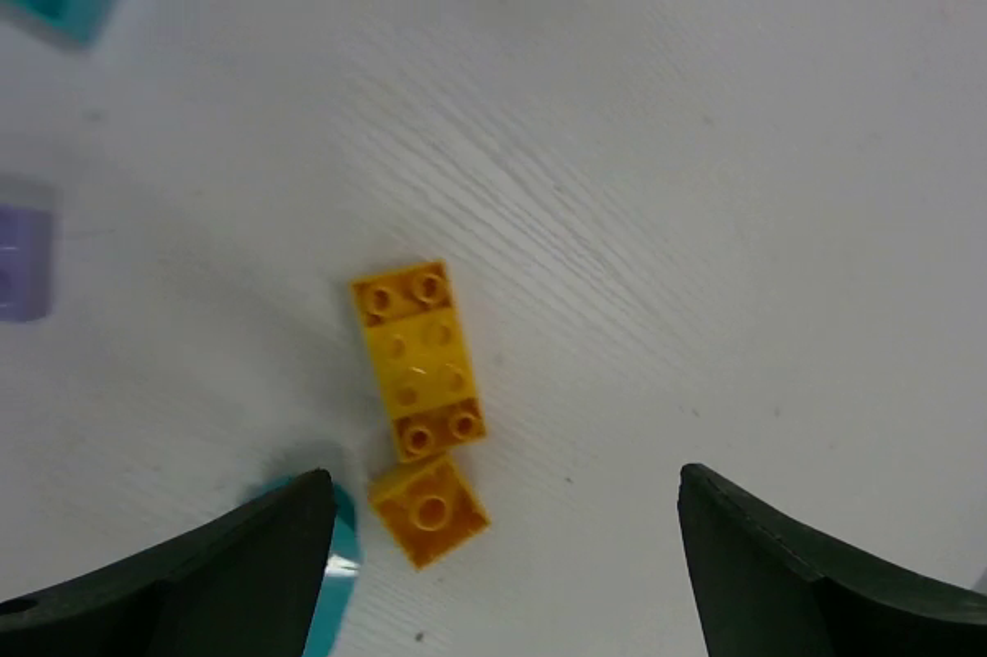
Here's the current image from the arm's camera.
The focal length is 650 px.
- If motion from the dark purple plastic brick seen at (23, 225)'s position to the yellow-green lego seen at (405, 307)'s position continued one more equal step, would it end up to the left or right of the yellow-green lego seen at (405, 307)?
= right
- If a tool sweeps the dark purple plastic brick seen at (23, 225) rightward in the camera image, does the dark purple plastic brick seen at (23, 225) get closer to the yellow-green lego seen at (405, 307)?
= yes
